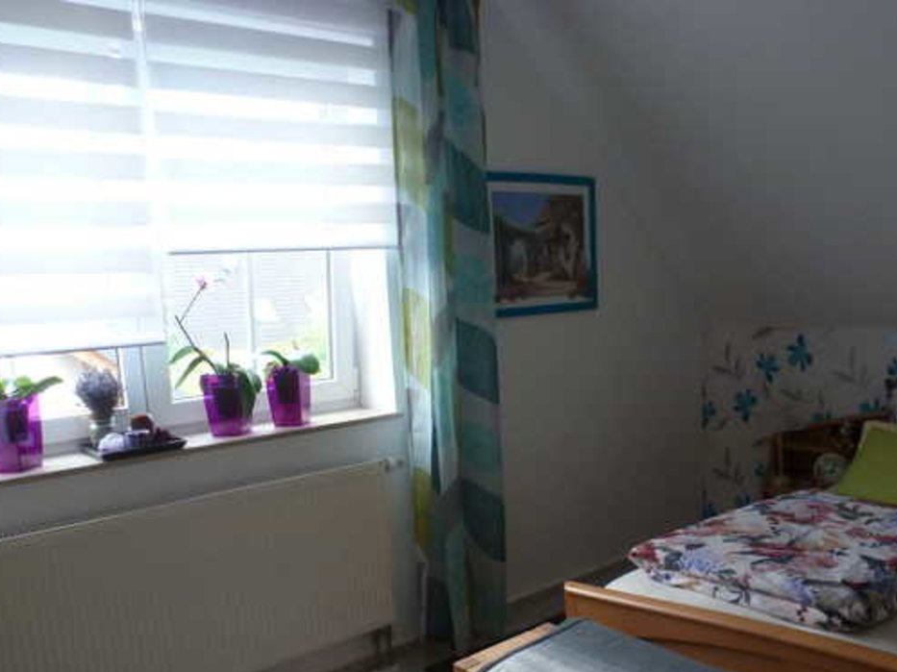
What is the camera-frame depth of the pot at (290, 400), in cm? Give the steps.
Opposite edges: (287, 366), (287, 428)
Actual size across the line of sight: about 21.3 cm
Apparent size = 428 - 366 = 62 px
Focal length: about 800 px
Depth = focal length * actual size / apparent size = 800 * 21.3 / 62 = 274.8 cm
